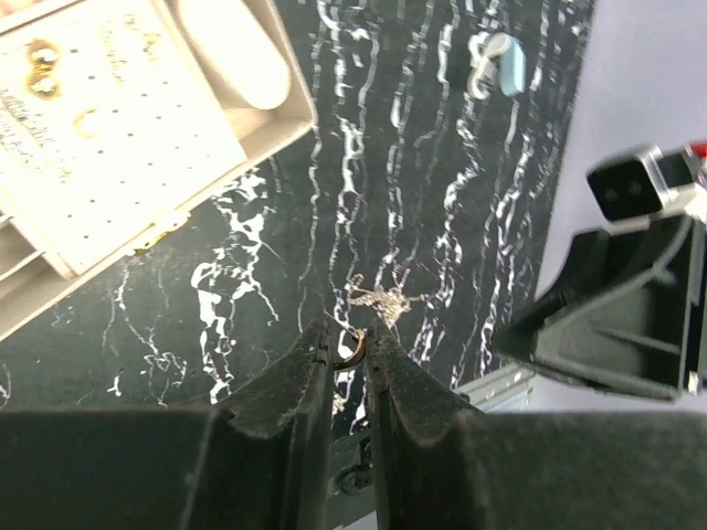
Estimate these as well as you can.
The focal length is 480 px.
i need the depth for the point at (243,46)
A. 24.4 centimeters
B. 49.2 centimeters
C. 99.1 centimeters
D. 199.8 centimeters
A. 24.4 centimeters

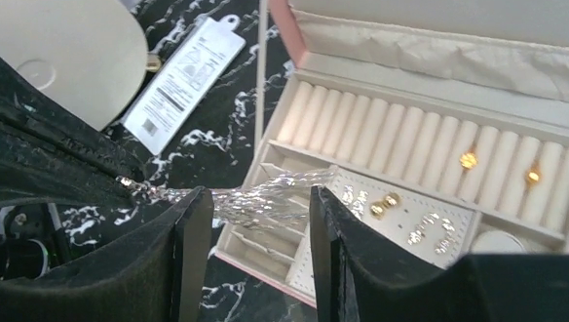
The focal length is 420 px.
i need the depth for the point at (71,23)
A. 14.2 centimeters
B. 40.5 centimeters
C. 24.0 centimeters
B. 40.5 centimeters

